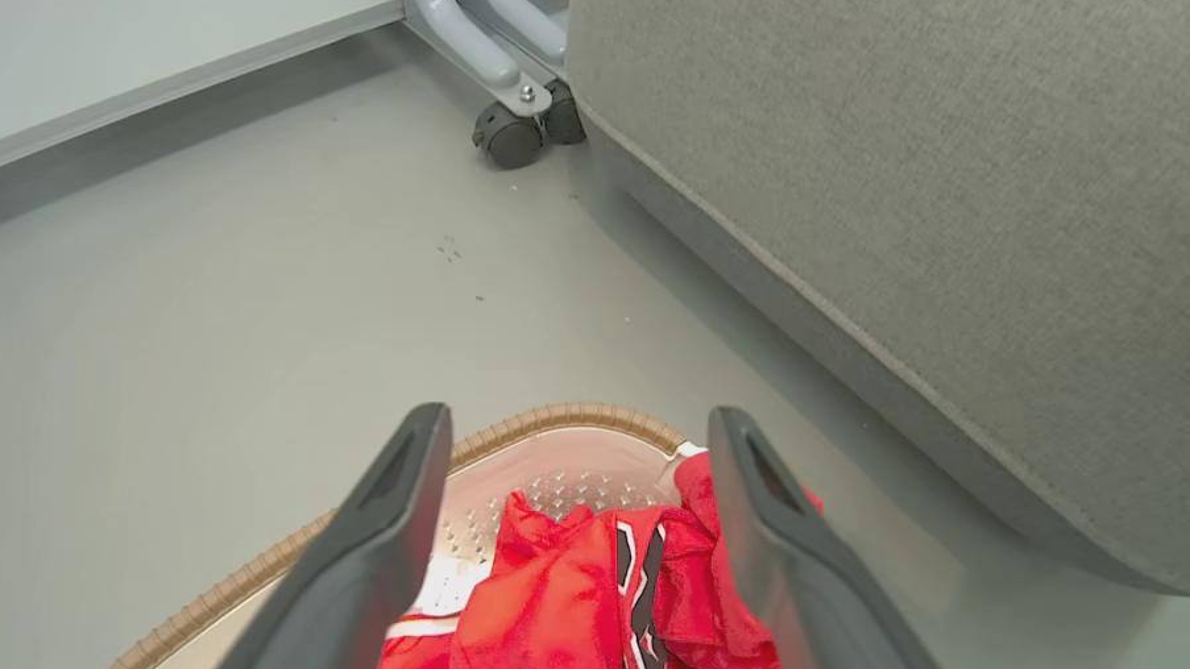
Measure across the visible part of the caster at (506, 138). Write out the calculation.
Real span ≈ 6.3 cm
Edge pixels: (476, 125), (538, 153)
Span in pixels = √((538 − 476)² + (153 − 125)²) = 68 px
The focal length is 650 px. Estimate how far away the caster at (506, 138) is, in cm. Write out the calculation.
Depth = focal length × real span / span in pixels = 650 × 6.3 / 68 = 60.2 cm
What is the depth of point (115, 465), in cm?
44.4
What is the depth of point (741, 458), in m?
0.092
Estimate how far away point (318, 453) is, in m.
0.457
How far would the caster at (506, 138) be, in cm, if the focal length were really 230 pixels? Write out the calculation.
Depth = focal length × real span / span in pixels = 230 × 6.3 / 68 = 21.3 cm
